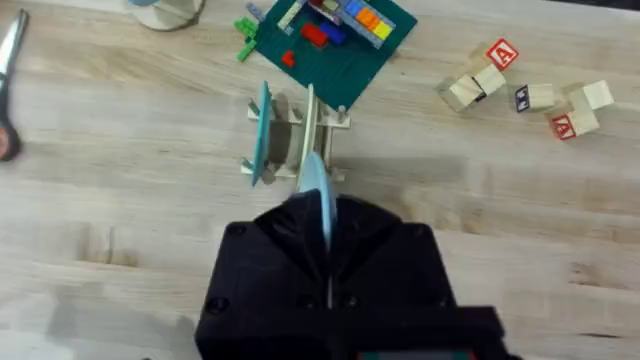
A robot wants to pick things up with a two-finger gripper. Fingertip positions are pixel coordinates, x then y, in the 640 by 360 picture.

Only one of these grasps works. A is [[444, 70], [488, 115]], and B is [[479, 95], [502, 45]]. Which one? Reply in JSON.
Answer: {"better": "A", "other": "finger_hits_object"}

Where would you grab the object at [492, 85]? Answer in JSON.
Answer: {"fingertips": [[464, 67], [497, 99]]}

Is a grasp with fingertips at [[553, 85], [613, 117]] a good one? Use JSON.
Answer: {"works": true}

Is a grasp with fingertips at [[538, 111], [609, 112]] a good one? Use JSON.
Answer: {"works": false, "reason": "blocked"}

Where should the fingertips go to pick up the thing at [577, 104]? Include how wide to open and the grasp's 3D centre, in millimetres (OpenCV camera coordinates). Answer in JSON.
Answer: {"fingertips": [[558, 141], [590, 82]], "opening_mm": 88, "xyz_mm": [315, -79, 459]}

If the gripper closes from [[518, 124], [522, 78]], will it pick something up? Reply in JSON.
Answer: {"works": true}

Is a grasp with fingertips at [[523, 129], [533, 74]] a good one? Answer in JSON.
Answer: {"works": true}

